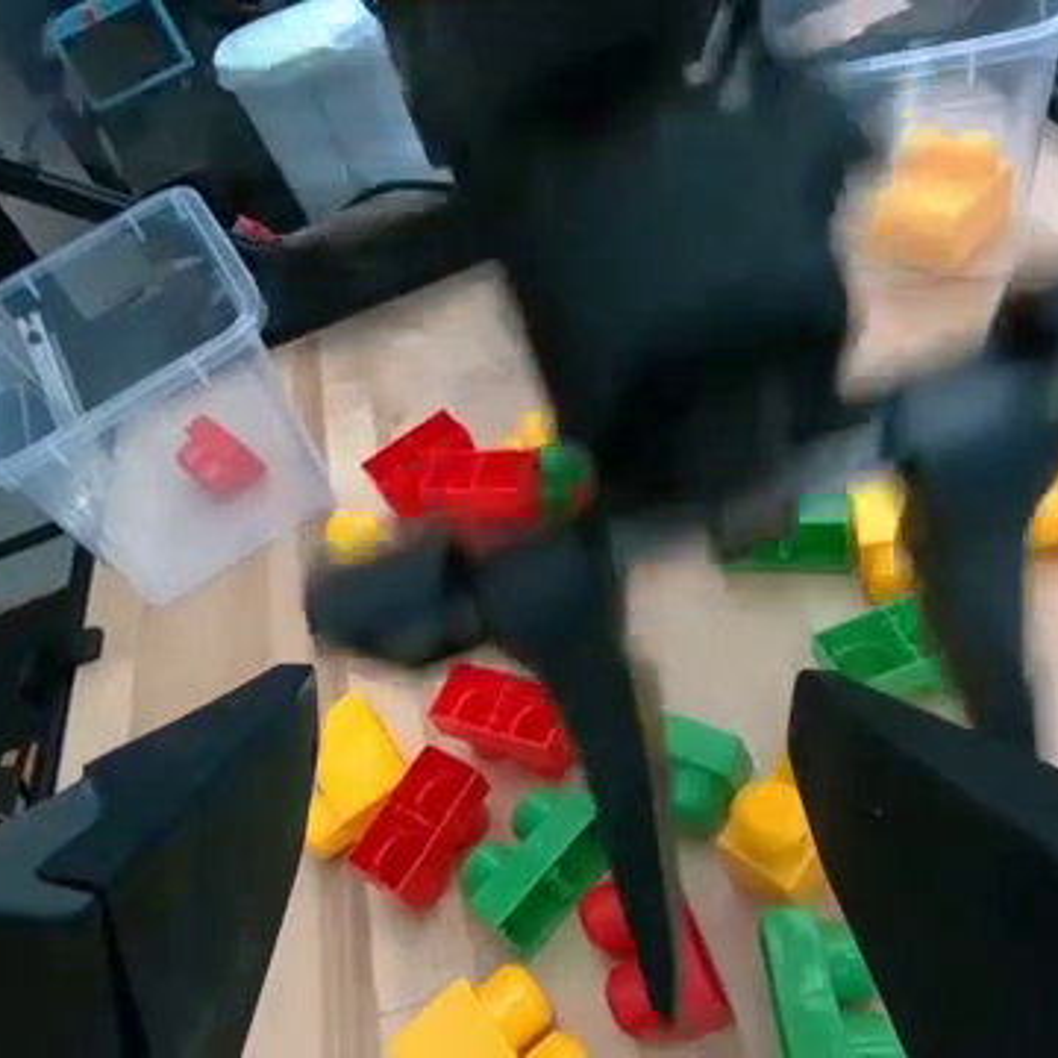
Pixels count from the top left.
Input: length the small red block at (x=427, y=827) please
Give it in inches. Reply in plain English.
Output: close to 2.5 in
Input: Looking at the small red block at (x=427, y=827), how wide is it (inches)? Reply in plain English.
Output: 1.6 in
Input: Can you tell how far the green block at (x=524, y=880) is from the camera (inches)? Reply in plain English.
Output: Around 14.8 in.
